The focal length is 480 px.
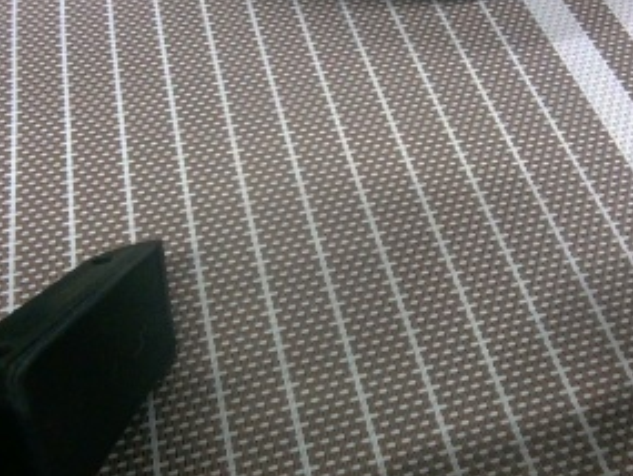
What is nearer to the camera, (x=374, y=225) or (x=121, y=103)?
(x=374, y=225)

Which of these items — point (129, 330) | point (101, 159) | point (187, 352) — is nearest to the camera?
point (129, 330)

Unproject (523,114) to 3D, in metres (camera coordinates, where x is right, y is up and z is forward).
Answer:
(0.052, 0.031, 0.117)

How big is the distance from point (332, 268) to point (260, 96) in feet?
0.168

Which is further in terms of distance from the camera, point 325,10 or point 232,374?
point 325,10

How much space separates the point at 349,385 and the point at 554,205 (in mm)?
61

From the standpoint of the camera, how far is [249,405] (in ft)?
0.300

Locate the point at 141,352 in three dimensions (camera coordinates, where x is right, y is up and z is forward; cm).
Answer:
(-2.7, -1.8, 7.8)

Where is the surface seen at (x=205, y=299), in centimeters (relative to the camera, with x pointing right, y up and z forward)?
(-2.3, -1.3, 10.2)

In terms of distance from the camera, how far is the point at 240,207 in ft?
0.365

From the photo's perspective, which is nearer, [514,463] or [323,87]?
[514,463]

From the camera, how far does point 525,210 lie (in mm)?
105

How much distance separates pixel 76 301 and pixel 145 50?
3.62 inches

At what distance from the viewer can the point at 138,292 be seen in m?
0.078

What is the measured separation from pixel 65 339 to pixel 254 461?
0.138ft

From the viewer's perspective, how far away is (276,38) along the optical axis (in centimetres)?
13.5

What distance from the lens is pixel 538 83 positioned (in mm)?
121

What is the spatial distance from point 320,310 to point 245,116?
54 millimetres

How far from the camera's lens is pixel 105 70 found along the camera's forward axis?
0.134 m

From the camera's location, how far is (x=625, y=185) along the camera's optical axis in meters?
0.106

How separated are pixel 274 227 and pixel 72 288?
45 mm

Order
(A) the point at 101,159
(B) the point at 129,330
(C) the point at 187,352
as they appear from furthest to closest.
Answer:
(A) the point at 101,159 → (C) the point at 187,352 → (B) the point at 129,330

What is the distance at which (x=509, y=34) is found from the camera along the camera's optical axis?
130 mm
